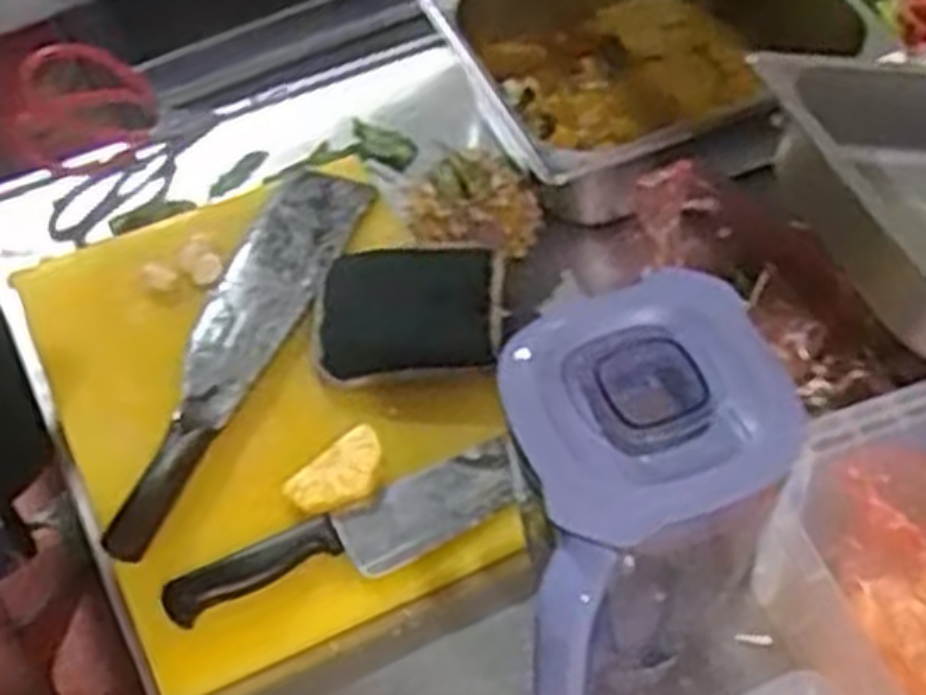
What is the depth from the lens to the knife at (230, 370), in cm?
88.1
